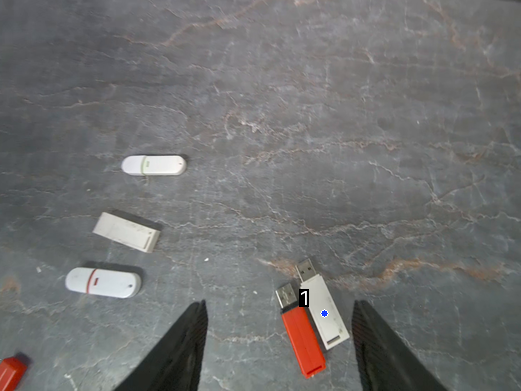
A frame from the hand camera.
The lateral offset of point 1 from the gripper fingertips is 30 millimetres right.
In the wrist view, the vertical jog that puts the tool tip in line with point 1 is 67 millimetres down.
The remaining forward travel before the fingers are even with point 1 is 47 millimetres.
